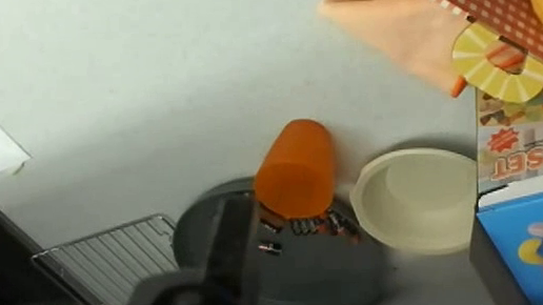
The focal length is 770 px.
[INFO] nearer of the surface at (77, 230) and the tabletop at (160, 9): tabletop at (160, 9)
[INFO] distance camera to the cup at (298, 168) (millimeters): 744
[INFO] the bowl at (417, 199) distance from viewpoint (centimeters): 83.4
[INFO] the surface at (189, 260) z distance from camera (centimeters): 95.6
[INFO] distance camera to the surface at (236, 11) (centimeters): 72.9
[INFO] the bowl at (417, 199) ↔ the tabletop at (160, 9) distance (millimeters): 337
